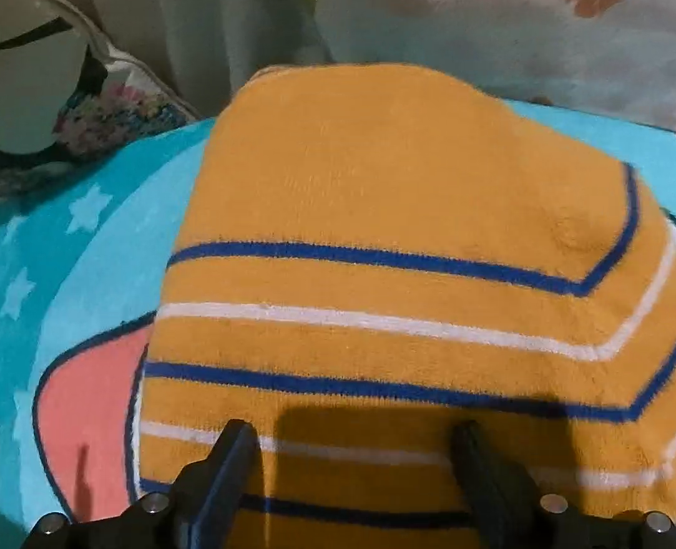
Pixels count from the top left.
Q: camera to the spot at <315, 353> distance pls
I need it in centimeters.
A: 10.7 cm.
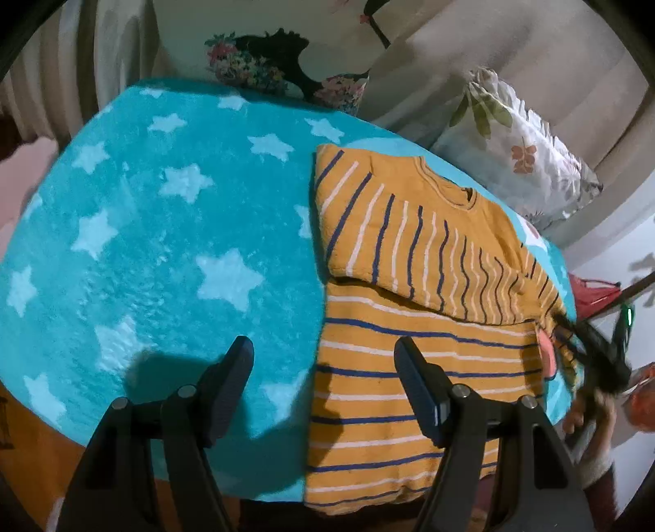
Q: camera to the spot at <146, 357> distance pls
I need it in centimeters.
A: 14.6 cm.
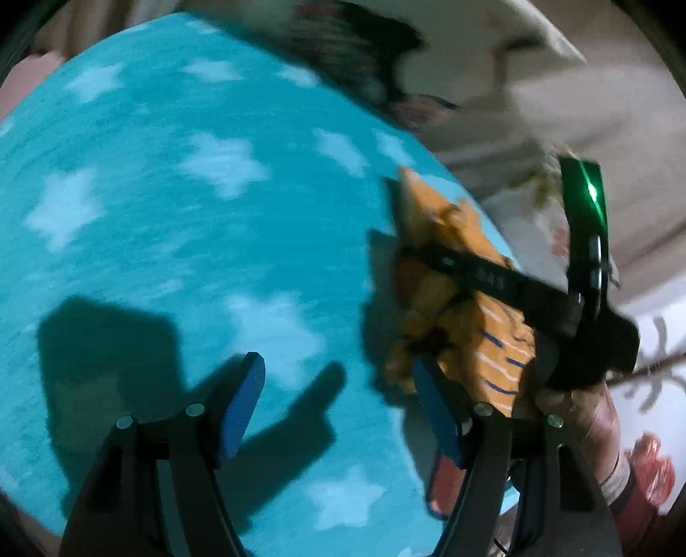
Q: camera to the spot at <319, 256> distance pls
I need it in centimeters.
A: 17.4 cm.
